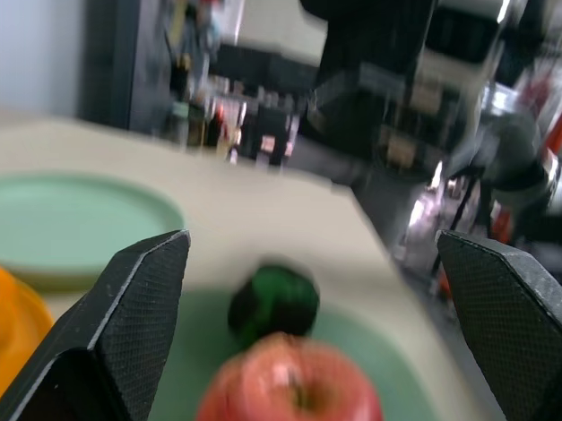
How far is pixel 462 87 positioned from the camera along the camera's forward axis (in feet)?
0.710

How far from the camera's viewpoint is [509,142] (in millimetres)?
332

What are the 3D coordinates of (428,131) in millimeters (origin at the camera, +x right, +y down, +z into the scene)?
(97, -52, 231)

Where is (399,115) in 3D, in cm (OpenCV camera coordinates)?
(7.9, -6.4, 23.6)

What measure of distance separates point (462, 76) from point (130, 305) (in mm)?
228

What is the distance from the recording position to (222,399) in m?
0.136

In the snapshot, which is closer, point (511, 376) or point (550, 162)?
point (511, 376)

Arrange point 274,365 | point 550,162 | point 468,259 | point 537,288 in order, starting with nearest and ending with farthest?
1. point 537,288
2. point 468,259
3. point 274,365
4. point 550,162

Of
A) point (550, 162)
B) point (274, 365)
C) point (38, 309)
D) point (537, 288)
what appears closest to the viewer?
point (537, 288)

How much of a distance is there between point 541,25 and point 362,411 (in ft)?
0.753

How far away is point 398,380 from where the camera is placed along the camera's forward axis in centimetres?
24.5

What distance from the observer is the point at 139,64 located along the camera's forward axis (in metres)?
1.046

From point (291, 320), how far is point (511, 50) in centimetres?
21.6

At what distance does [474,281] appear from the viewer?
0.082 meters

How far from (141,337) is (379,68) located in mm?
218

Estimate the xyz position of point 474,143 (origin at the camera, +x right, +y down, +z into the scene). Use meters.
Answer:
(0.127, -0.044, 0.231)

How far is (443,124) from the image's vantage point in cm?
22.6

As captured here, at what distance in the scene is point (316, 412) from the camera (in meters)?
0.130

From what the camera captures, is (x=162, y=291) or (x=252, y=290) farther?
(x=252, y=290)

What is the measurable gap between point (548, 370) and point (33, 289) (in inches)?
10.76

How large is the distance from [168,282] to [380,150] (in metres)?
0.198

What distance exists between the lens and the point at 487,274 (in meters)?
0.077
